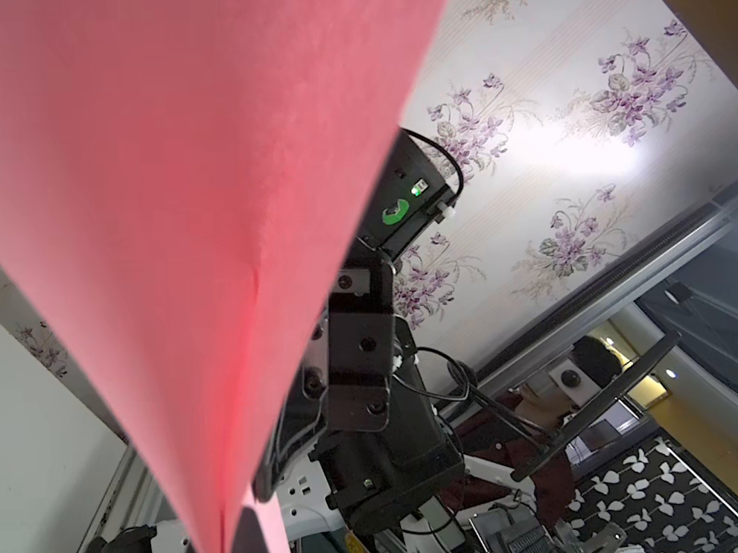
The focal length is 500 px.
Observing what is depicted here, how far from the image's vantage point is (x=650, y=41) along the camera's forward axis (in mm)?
726

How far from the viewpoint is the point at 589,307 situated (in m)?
0.80

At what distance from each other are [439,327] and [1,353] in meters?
0.66

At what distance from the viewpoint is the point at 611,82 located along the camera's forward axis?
739 mm

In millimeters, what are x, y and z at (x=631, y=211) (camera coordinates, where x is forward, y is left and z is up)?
(793, -335, 85)

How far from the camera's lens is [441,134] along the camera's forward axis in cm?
73.7

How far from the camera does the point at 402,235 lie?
306mm

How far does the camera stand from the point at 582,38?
0.72m

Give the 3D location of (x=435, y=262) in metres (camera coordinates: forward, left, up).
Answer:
(0.792, -0.087, 0.021)

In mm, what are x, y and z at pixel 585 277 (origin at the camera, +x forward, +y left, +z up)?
(817, -287, 3)

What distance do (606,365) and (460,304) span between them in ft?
0.66

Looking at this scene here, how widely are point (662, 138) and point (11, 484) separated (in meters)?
0.93

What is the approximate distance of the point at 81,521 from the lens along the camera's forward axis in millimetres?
604

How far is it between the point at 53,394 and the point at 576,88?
839mm

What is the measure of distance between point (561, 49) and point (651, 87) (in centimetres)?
11.9

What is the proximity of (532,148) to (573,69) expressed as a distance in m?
0.10

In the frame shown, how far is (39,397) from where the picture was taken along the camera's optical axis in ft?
2.15

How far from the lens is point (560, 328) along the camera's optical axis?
803 millimetres
